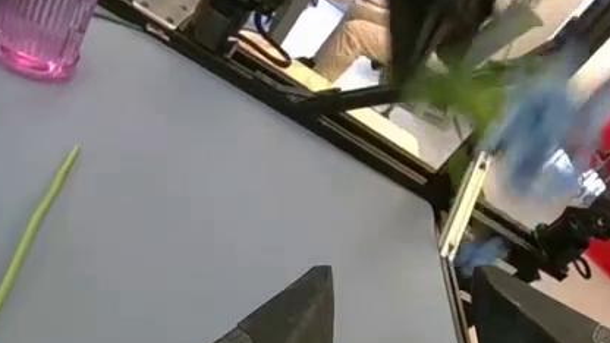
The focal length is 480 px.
Question: Distance of the pink vase from the gripper fingertips in mm? Format: JSON
Answer: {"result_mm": 389}

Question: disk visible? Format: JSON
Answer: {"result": false}

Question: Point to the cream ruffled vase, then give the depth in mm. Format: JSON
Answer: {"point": null, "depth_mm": null}

